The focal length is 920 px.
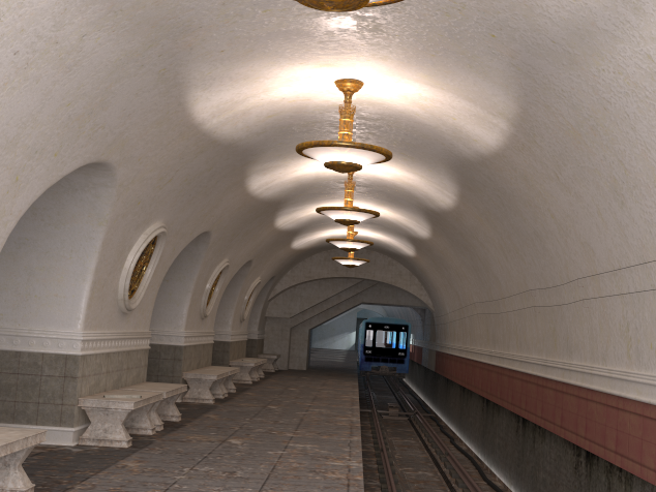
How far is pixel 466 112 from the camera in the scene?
9441mm

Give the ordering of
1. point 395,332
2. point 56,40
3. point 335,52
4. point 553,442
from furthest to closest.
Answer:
point 395,332, point 553,442, point 335,52, point 56,40

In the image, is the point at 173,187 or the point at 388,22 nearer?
the point at 388,22

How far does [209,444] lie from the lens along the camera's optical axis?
35.1 feet

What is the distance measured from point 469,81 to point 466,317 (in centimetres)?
1306

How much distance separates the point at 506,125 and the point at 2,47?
195 inches

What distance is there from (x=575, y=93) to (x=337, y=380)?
19.3m

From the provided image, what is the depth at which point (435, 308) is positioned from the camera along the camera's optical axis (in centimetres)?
2807

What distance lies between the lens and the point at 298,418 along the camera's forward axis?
1447 cm

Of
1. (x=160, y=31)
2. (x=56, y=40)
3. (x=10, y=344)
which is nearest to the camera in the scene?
(x=56, y=40)

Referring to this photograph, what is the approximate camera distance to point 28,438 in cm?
688

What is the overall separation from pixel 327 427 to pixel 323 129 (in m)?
4.42

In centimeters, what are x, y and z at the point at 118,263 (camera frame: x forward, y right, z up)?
(1094, -245, -20)

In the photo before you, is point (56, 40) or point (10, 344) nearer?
point (56, 40)

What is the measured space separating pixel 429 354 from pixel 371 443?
11.7 metres

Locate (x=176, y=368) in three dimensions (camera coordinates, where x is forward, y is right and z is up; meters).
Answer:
(16.02, -2.62, -2.13)

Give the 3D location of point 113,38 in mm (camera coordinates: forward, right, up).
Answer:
(6765, -1544, 1495)

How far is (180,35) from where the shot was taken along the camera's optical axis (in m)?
7.33

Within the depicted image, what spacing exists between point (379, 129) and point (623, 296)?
4.25 metres

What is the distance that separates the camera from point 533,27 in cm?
655

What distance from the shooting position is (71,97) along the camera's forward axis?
23.4 ft

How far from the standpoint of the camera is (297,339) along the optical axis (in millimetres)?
30964

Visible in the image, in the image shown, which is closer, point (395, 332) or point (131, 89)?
point (131, 89)
